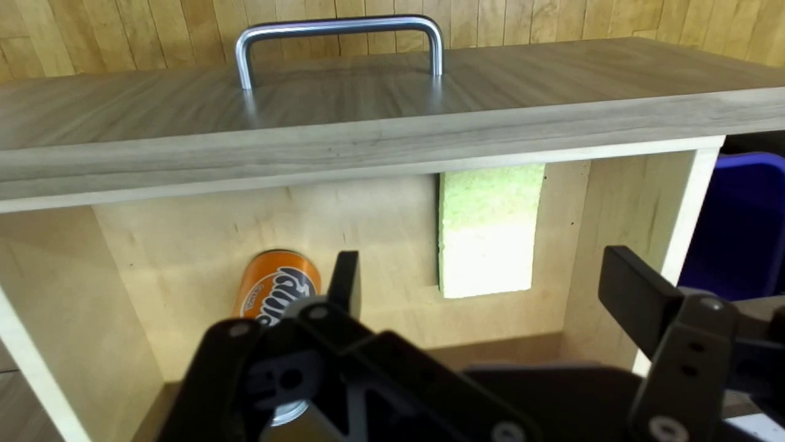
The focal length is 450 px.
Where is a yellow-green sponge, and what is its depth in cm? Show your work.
Location: (490, 233)
Edges: (438, 230), (535, 231)
Apparent span = √((535 − 438)² + (231 − 230)²) = 97 px
Actual span ≈ 7.0 cm
Distance = focal length × actual span ÷ apparent span = 450 × 7.0 ÷ 97 = 32.5 cm
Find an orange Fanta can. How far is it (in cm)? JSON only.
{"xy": [279, 282], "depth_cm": 28.8}
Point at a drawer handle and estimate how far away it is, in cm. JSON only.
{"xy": [340, 26], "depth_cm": 22.7}
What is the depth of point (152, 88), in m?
0.25
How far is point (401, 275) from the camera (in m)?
0.35
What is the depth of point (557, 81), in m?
0.22
